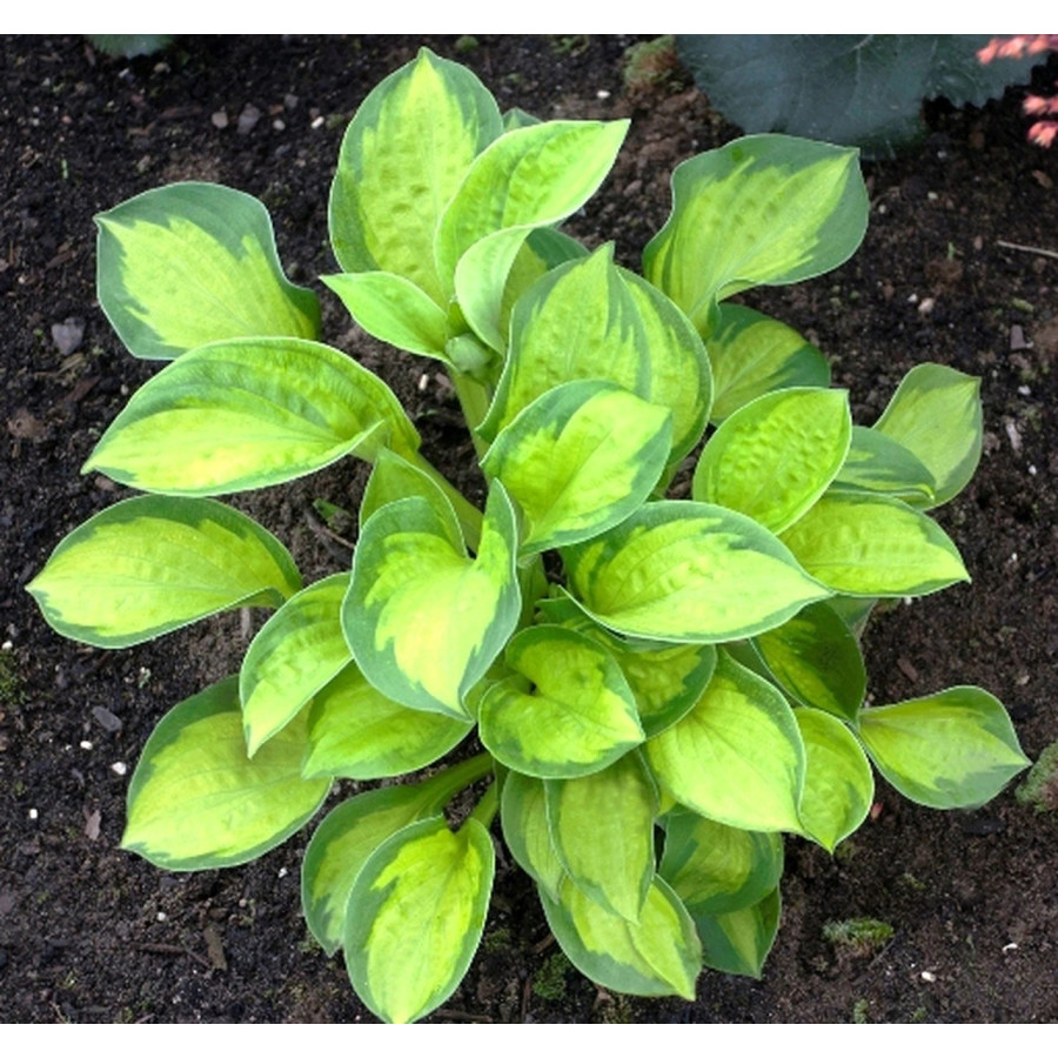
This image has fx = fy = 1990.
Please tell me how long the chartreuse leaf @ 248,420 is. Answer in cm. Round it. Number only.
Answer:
9
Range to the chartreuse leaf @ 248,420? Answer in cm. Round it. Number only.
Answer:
60
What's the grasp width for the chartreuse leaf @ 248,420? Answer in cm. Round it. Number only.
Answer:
4
